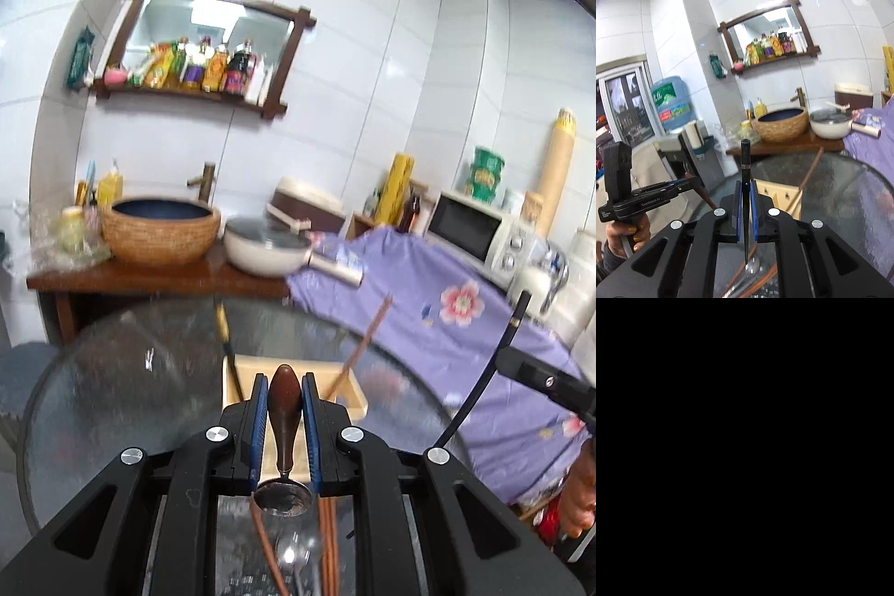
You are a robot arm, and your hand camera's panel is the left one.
Prompt: Which is closest to the camera between pixel (475, 207) and the metal spoon at pixel (293, 550)?
Response: The metal spoon at pixel (293, 550).

Prompt: Which is closest to the camera between the cream utensil holder at pixel (353, 389) and the microwave at pixel (475, 234)?
Response: The cream utensil holder.

Prompt: Which is closest to the camera between the white pan at pixel (268, 250) and the woven basin at pixel (160, 229)?
Response: The woven basin.

Prompt: Which is closest to the camera between the wooden side table at pixel (149, 277) and the purple flowered cloth at pixel (447, 312)?
Response: The wooden side table.

Prompt: Which is closest to the camera between pixel (399, 311) and the brown chopstick at pixel (360, 349)?
Response: The brown chopstick at pixel (360, 349).

Prompt: Which is closest to the camera between pixel (386, 413) and the brown wooden handle at pixel (284, 412)?
Response: The brown wooden handle at pixel (284, 412).

Prompt: farther from camera: pixel (393, 430) than pixel (370, 94)?
Response: No.

